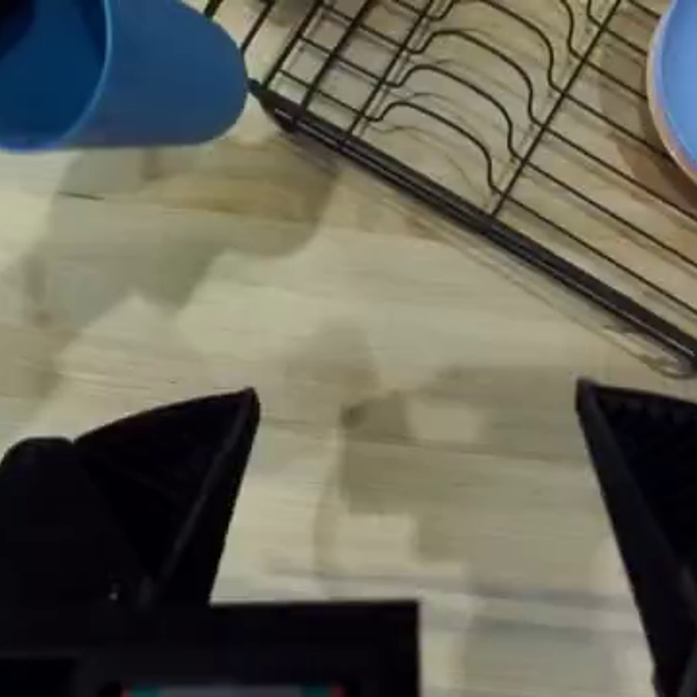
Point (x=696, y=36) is 0.044m above the work surface.
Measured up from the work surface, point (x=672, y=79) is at 0.044m.
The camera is 0.467m above the work surface.
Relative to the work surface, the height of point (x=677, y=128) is 0.050m.
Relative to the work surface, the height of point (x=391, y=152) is 0.000m.
